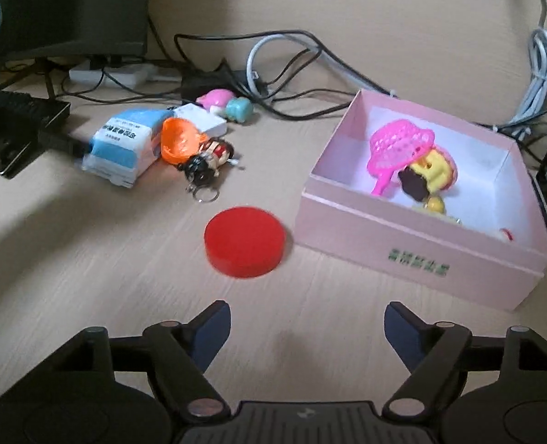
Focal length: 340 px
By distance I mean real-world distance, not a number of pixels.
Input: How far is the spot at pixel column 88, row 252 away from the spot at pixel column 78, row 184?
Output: Roughly 0.102 metres.
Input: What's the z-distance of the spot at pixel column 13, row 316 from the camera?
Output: Roughly 0.202 metres.
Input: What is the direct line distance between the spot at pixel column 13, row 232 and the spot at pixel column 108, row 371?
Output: Roughly 0.294 metres.
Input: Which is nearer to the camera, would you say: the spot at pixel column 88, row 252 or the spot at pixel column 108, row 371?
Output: The spot at pixel column 108, row 371.
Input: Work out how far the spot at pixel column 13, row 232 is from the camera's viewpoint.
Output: Roughly 0.261 metres.
